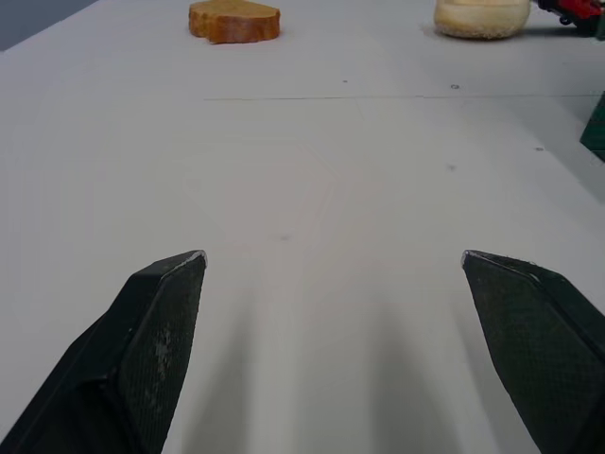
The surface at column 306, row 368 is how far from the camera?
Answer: Around 124 mm
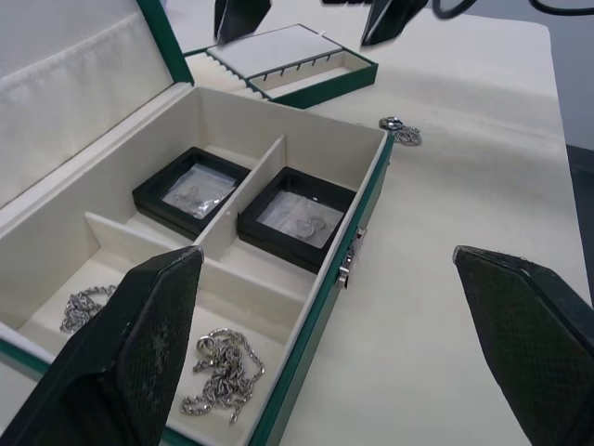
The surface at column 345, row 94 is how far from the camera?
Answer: Around 436 mm
